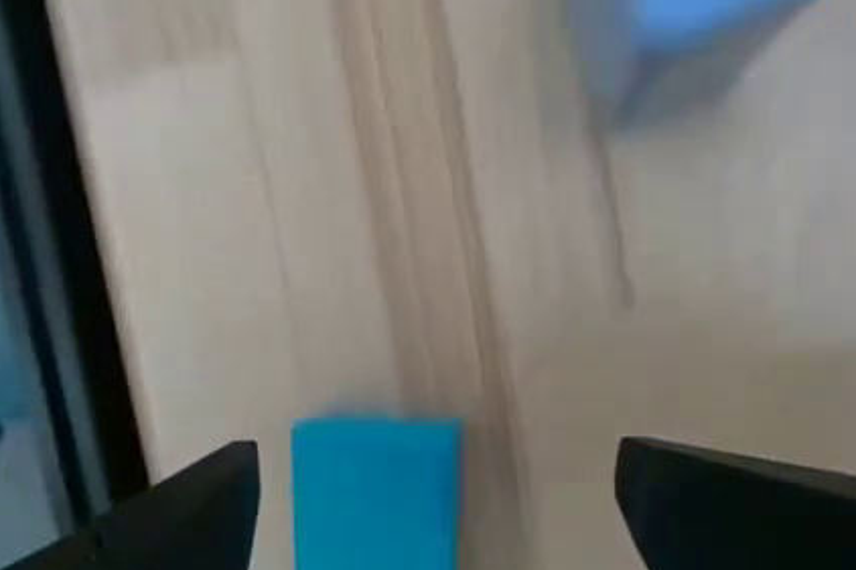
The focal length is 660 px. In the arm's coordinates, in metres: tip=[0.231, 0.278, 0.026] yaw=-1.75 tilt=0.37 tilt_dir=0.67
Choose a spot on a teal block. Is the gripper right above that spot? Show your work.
Teal block: pixel (376, 564)
Going straight down, the gripper lands at: (481, 425)
Offset right in the picture ≈ -0.019 m
Offset up in the picture ≈ -0.029 m
Picture right, in the arm's axes = (cos(yaw), sin(yaw)) = (cos(-1.75), sin(-1.75)) = (-0.178, -0.984)
Picture up, in the arm's axes = (-sin(yaw), cos(yaw)) = (0.984, -0.178)
Move = offset right × picture right + offset up × picture up = -0.019 × (-0.178, -0.984) + (-0.029) × (0.984, -0.178) = (-0.025, 0.024) m
Goal = tip + move = (0.231, 0.278) + (-0.025, 0.024) = (0.206, 0.302) m
Distance to move = √((-0.025)² + 0.024²) = 0.035 m
Lined up (within 0.02 m)? 0.035 ≥ 0.02, so no
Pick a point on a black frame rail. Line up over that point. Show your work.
Black frame rail: pixel (63, 260)
Going straight down, the gripper lands at: (481, 425)
Offset right in the picture ≈ -0.103 m
Offset up in the picture ≈ 0.035 m
Picture right, in the arm's axes = (cos(yaw), sin(yaw)) = (cos(-1.75), sin(-1.75)) = (-0.178, -0.984)
Picture up, in the arm's axes = (-sin(yaw), cos(yaw)) = (0.984, -0.178)
Move = offset right × picture right + offset up × picture up = -0.103 × (-0.178, -0.984) + 0.035 × (0.984, -0.178) = (0.053, 0.095) m
Goal = tip + move = (0.231, 0.278) + (0.053, 0.095) = (0.284, 0.373) m
Distance to move = √(0.053² + 0.095²) = 0.109 m
Already lined up (within 0.02 m)? 0.109 ≥ 0.02, so no
